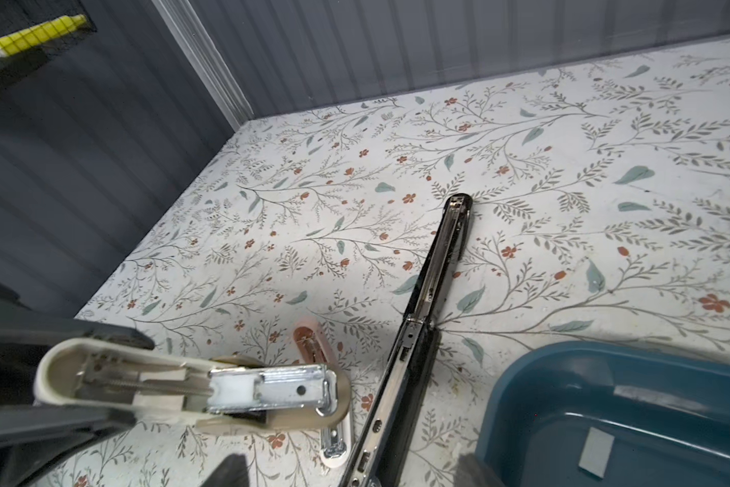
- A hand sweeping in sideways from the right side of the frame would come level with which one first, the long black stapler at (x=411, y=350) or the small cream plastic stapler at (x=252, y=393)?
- The long black stapler
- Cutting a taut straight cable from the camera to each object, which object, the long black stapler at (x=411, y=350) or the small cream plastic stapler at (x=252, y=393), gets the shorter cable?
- The small cream plastic stapler
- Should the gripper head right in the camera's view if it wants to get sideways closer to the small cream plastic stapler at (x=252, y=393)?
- No
